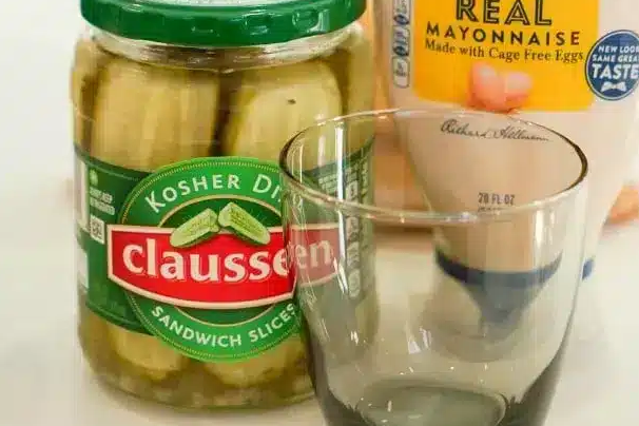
What is the longest measurement of the glass rim located at x=428, y=214?
[A] 0.009 m
[B] 0.039 m
[C] 0.019 m
[D] 0.081 m
Answer:
[D]
